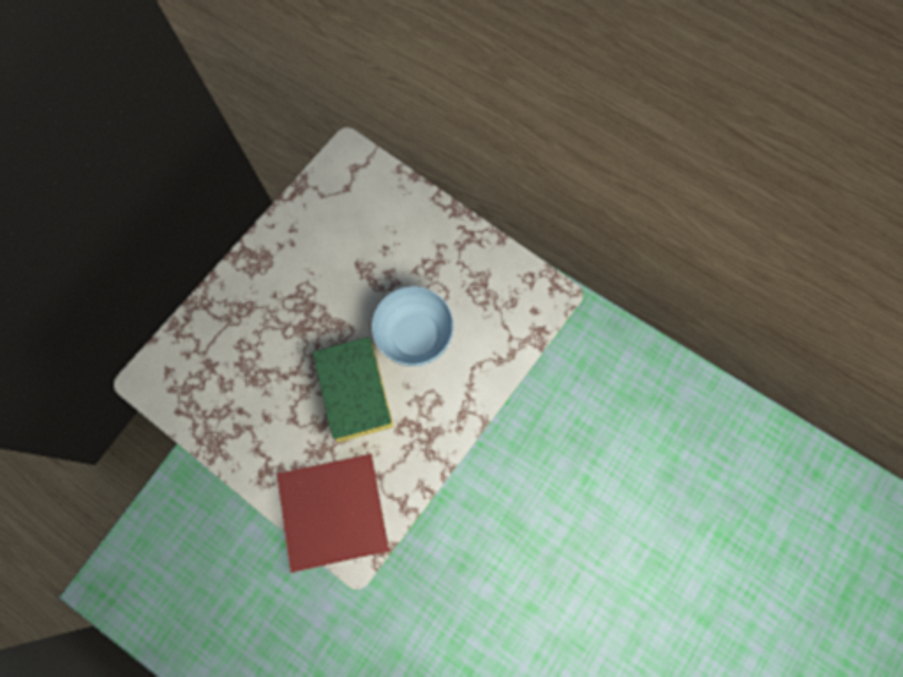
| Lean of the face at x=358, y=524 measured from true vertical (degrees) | 90 |
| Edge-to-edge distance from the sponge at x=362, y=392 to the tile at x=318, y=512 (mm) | 19 |
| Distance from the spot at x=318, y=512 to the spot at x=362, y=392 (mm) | 136 |
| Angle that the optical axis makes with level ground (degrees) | 75 |
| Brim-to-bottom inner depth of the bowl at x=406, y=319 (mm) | 37 |
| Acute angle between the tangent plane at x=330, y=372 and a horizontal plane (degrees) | 0 |
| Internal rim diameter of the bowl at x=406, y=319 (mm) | 87 |
